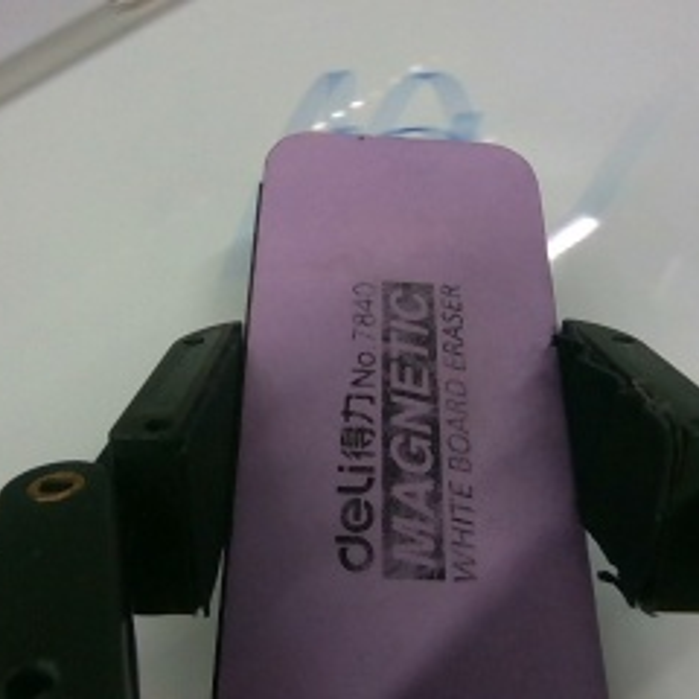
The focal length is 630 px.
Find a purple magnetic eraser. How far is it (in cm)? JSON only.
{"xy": [412, 589], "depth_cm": 7.6}
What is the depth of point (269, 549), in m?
0.077
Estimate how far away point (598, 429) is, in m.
0.080
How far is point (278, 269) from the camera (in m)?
0.094
